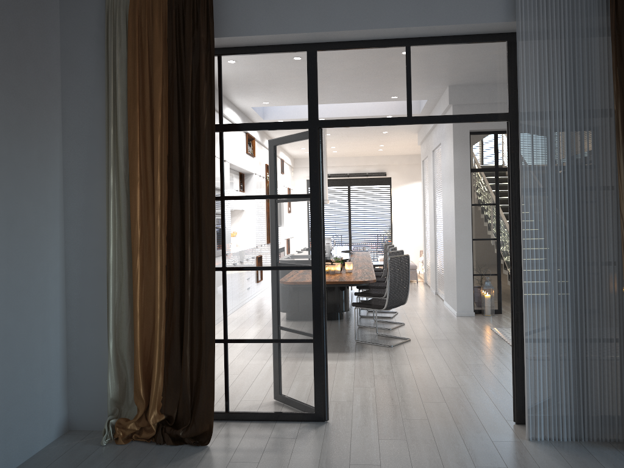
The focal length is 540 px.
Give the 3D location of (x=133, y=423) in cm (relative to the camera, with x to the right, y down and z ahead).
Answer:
(-119, 135, 359)

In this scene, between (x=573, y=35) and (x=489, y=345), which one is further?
(x=489, y=345)

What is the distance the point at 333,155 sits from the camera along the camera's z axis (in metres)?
15.8

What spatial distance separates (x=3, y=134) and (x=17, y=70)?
1.44 ft

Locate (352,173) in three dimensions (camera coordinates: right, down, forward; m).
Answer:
(1.22, -1.39, 16.21)

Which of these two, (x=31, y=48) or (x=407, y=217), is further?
(x=407, y=217)

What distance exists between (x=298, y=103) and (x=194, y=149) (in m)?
0.82

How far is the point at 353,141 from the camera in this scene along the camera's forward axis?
13184 mm

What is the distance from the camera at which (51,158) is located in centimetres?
367

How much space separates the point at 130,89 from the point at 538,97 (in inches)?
107

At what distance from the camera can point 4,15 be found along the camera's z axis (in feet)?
10.6

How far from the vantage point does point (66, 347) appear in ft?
12.5

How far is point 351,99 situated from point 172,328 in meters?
2.01

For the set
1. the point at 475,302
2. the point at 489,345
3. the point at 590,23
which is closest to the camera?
the point at 590,23

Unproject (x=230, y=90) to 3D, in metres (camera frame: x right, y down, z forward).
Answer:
(-0.59, -0.94, 3.92)

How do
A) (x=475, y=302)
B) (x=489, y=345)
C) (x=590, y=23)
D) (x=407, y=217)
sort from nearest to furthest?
1. (x=590, y=23)
2. (x=489, y=345)
3. (x=475, y=302)
4. (x=407, y=217)

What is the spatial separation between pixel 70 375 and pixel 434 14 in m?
3.51

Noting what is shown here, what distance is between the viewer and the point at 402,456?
3265 millimetres

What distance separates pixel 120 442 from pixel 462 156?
19.7 ft

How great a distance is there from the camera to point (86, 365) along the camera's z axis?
379cm

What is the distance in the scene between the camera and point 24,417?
3.32 metres

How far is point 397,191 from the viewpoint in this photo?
1623 cm

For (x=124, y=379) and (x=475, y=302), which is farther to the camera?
(x=475, y=302)
